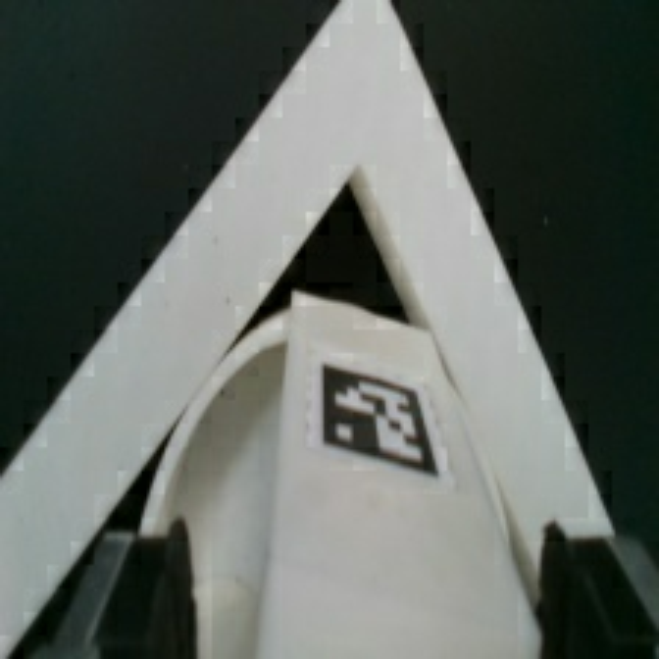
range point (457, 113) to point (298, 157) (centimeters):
5.9
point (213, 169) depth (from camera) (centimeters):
14.2
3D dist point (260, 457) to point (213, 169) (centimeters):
5.1
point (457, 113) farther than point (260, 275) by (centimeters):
3.1
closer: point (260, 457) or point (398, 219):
point (398, 219)
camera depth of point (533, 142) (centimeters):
15.0
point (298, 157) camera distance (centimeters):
11.6
